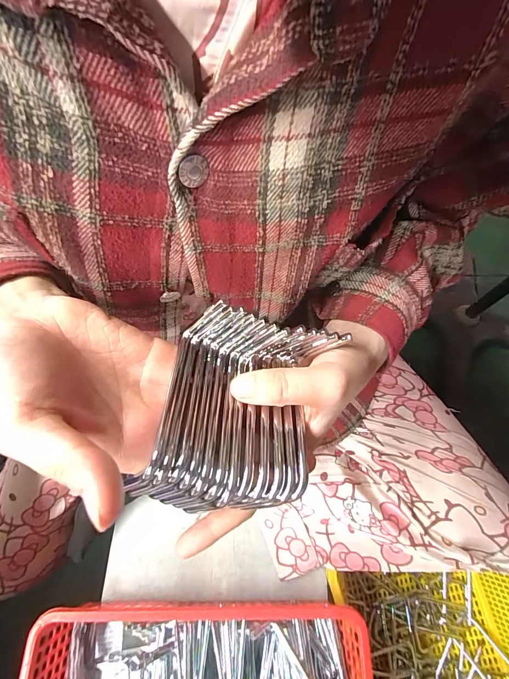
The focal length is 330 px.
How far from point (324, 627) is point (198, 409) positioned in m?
0.41

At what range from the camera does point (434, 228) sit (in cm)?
25.1

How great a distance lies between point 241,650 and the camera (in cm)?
37.8

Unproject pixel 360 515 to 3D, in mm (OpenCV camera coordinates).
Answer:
(130, 217, 400)

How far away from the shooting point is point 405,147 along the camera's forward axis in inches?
6.46

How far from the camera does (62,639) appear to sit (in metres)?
0.39

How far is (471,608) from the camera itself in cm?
52.5

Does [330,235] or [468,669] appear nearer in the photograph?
[330,235]

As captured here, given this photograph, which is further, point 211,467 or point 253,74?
point 211,467

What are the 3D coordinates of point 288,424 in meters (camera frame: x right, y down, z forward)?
(0.020, 0.049, 0.188)

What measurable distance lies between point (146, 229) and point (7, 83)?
0.08m

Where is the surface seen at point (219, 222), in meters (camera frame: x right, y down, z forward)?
(-0.021, -0.068, 0.189)

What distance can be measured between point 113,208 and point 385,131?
0.15 meters

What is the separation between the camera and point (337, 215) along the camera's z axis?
0.621 feet

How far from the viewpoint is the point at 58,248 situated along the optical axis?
0.19m

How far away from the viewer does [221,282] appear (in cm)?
23.7

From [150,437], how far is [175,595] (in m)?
0.40

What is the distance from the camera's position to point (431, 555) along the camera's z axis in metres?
0.38

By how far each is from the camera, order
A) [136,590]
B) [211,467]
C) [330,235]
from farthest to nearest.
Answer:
[136,590]
[330,235]
[211,467]

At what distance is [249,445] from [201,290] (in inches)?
4.97

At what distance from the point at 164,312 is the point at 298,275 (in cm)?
11.8

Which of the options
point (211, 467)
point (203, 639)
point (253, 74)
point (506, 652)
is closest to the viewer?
point (253, 74)

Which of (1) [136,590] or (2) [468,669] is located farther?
(2) [468,669]
